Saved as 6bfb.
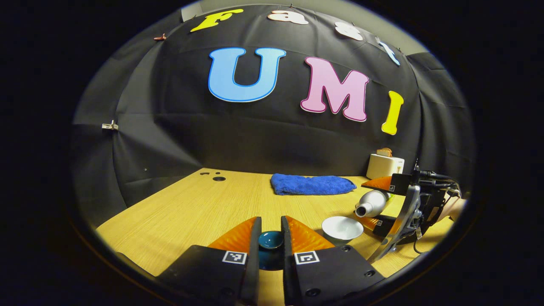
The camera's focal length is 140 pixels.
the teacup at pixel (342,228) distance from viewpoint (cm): 18.5
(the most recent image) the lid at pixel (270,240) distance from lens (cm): 9.9
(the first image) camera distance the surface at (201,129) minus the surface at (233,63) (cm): 10.6
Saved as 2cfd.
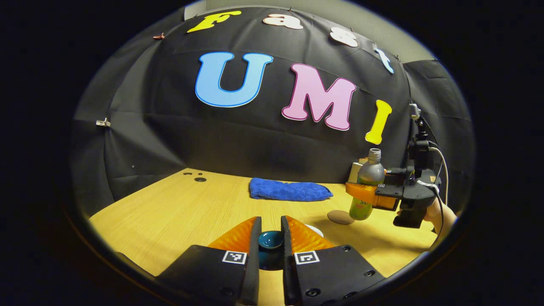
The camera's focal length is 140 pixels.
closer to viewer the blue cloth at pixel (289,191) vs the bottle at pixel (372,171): bottle
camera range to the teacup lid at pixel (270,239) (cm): 10.0
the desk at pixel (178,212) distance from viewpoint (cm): 24.4
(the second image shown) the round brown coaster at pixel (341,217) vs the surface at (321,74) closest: round brown coaster at pixel (341,217)
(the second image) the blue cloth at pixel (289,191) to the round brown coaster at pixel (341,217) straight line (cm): 22.7
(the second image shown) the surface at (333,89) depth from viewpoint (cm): 54.7
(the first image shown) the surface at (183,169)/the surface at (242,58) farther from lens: surface at (183,169)
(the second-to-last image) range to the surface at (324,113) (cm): 54.8
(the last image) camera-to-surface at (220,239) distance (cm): 8.4
